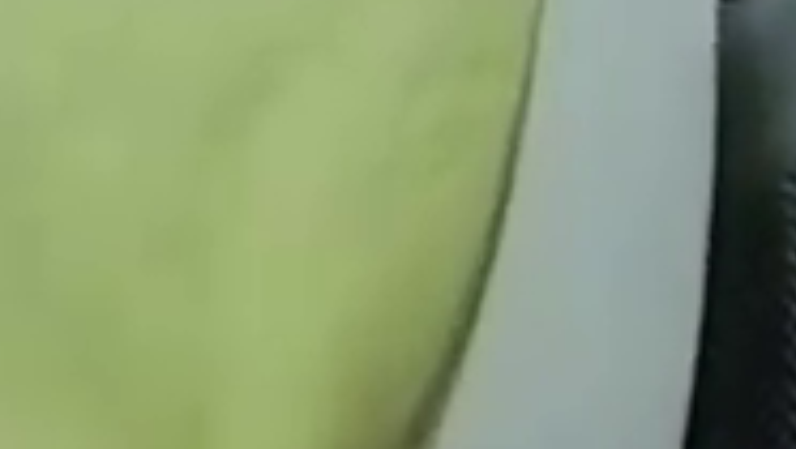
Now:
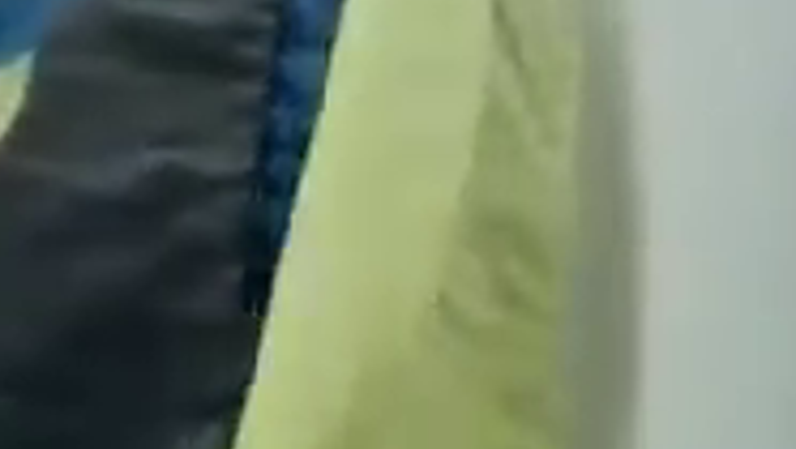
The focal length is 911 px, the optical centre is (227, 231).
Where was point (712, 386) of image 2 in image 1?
[322, 111]
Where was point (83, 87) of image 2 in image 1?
out of view
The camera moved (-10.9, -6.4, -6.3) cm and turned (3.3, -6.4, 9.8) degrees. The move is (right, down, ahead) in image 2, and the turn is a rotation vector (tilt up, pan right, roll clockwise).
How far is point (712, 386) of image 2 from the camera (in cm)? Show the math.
Same point in image 1: (322, 111)
Lens distortion: too large to triangulate
Depth by eye ≈ 24.0 cm
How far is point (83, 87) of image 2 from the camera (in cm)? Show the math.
Same point in image 1: out of view, so can't triangulate
Depth by eye ≈ 36.6 cm
